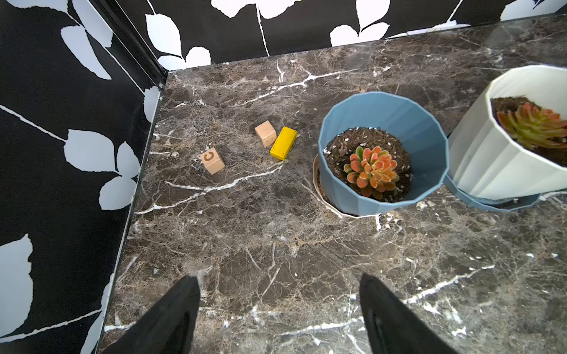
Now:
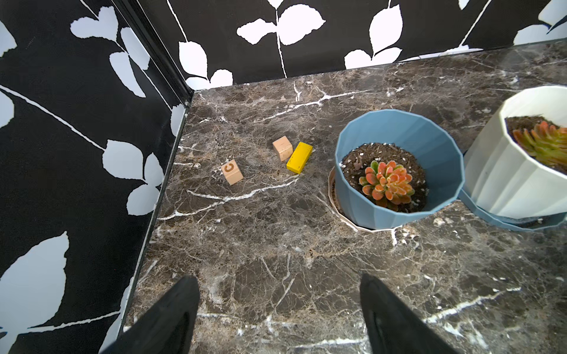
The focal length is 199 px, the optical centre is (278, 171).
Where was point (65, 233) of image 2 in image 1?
[26, 236]
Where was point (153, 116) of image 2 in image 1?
[122, 101]
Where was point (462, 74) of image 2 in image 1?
[449, 52]
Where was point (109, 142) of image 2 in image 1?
[70, 131]
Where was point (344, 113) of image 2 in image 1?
[329, 95]
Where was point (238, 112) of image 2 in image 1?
[217, 95]
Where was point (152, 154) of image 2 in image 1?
[125, 143]
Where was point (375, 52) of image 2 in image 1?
[361, 28]
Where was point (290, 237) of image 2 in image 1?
[275, 226]
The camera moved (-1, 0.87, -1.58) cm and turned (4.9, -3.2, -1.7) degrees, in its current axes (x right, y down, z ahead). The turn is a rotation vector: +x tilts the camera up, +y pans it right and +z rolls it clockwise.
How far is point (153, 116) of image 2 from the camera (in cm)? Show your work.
In image 1: (122, 101)
Lens distortion: small
Without the rotation = (122, 101) rotated by (-4.9, 3.2, 1.7) degrees = (145, 118)
Shift in x = 145 - 153 = -8 px, too small to triangulate
Estimated depth ≈ 47.1 cm
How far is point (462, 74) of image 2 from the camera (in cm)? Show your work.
In image 1: (449, 52)
Lens distortion: small, but non-square pixels can throw off triangulation
Estimated depth ≈ 43.9 cm
